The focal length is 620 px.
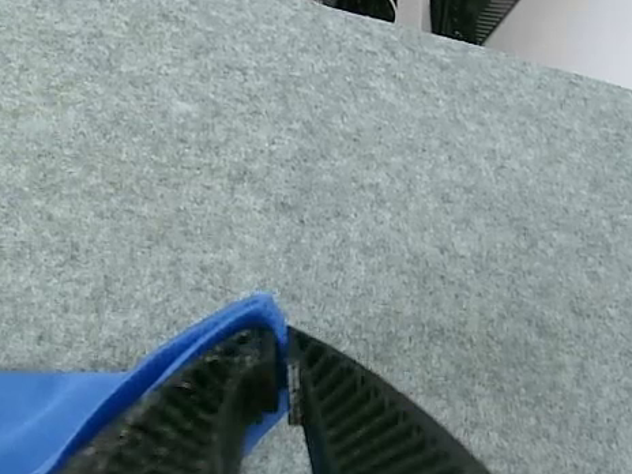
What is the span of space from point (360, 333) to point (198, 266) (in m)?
0.095

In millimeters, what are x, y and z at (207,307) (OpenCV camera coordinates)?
(-57, 37, 327)

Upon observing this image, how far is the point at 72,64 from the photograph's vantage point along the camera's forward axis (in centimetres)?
35.9

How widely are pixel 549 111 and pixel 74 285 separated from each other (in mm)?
315

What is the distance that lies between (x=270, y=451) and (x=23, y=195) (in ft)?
0.610

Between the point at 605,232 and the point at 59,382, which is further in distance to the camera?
the point at 605,232

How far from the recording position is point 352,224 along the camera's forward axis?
358mm

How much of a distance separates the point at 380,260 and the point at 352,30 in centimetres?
15.7

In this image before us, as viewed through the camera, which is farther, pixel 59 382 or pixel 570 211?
pixel 570 211

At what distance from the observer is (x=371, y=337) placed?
338mm

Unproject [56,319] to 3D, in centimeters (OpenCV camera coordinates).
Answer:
(-13.0, 4.1, 31.3)

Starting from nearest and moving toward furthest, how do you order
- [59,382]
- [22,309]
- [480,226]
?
[59,382] < [22,309] < [480,226]

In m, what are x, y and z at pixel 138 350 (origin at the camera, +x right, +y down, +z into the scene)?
(-0.090, 0.057, 0.314)

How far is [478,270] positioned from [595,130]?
5.47 inches

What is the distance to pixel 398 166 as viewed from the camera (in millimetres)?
376

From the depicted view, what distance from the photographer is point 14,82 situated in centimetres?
34.9

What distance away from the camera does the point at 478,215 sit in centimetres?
37.6

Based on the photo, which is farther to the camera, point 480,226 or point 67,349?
point 480,226

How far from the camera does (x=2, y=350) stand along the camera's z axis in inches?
11.95

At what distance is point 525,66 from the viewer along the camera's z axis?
0.421 m

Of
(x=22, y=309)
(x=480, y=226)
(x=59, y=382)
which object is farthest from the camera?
(x=480, y=226)

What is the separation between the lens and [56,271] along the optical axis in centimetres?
32.0

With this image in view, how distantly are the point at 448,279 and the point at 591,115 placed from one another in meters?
0.165
